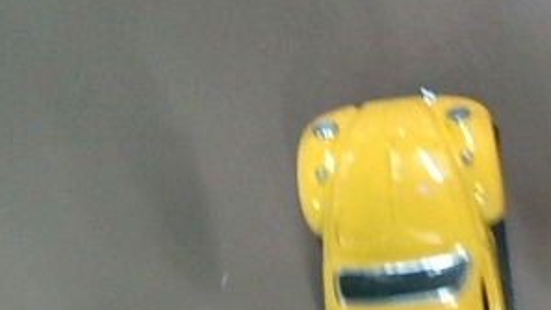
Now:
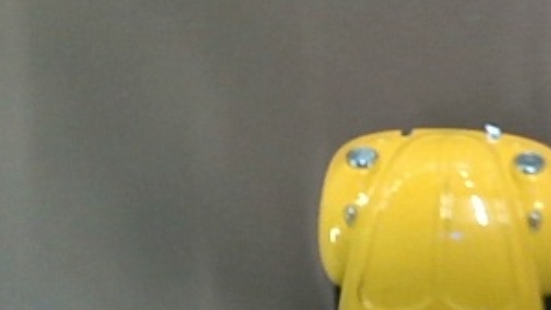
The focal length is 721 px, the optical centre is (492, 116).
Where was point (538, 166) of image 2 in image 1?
moved
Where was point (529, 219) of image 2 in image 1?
moved
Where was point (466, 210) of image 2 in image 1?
moved
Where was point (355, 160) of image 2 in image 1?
moved
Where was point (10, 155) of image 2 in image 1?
out of view
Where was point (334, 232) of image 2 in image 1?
moved
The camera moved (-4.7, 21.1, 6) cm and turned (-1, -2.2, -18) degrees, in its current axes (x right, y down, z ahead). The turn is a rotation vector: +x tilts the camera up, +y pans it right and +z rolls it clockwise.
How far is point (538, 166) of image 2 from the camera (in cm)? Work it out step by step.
In image 1: it moved, so can't triangulate
Depth by eye ≈ 13.3 cm
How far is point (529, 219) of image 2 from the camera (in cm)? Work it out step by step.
In image 1: it moved, so can't triangulate
Depth by eye ≈ 13.0 cm
